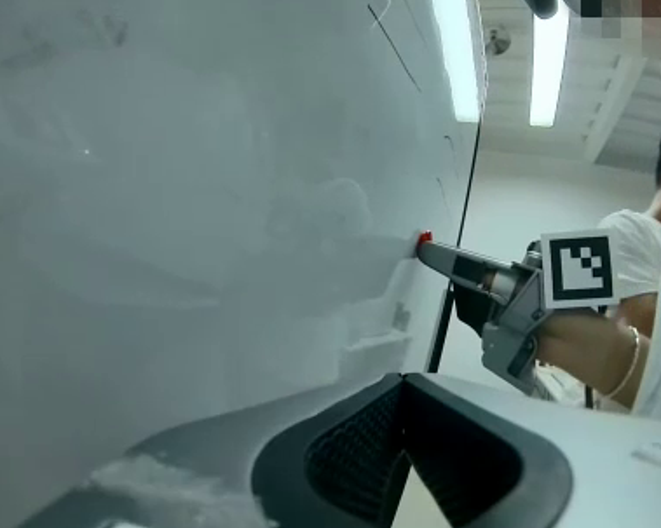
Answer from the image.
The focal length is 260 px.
[request] Report the depth value at the spot at pixel x=435, y=250.
Options: 249 millimetres | 61 millimetres | 123 millimetres | 30 millimetres
[reply] 249 millimetres
[request] Ranking the spot at pixel x=517, y=434 and the spot at pixel x=579, y=352 by distance from the camera, which comes out farther?
Options: the spot at pixel x=517, y=434 | the spot at pixel x=579, y=352
[reply] the spot at pixel x=579, y=352
[request] In this picture, how far from the camera is the spot at pixel x=485, y=267?
Options: 500 millimetres | 209 millimetres | 323 millimetres | 775 millimetres
[reply] 209 millimetres
[request] Which lies at a shorter distance from the camera: the spot at pixel x=426, y=394 or the spot at pixel x=557, y=305?
Options: the spot at pixel x=426, y=394 | the spot at pixel x=557, y=305
[reply] the spot at pixel x=426, y=394
[request] Camera distance of the spot at pixel x=541, y=281?
Options: 164 millimetres | 113 millimetres
[reply] 164 millimetres
[request] Please give distance of the spot at pixel x=579, y=352 from the spot at pixel x=485, y=267.
Options: 185 millimetres | 111 millimetres
[reply] 111 millimetres
[request] Give the 3D distance separating the spot at pixel x=557, y=305 and the spot at pixel x=435, y=250.
Options: 253 millimetres | 179 millimetres | 360 millimetres | 126 millimetres
[reply] 126 millimetres
